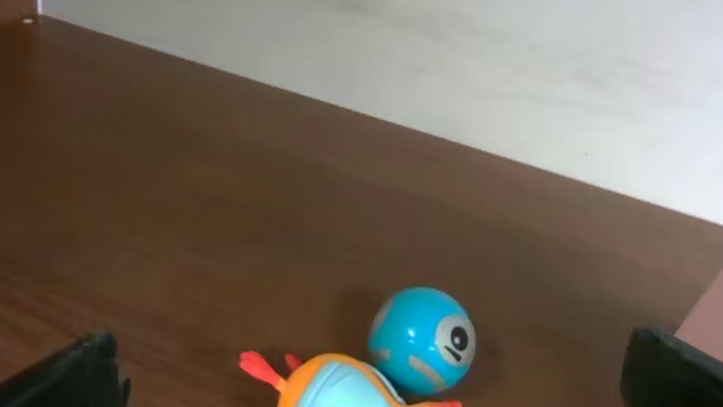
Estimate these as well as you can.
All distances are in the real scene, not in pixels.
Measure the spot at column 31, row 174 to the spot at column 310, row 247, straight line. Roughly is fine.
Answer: 22 centimeters
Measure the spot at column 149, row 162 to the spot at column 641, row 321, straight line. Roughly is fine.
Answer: 42 centimeters
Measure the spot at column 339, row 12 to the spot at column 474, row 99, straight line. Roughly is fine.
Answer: 18 centimeters
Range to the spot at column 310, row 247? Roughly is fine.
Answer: 40 centimeters
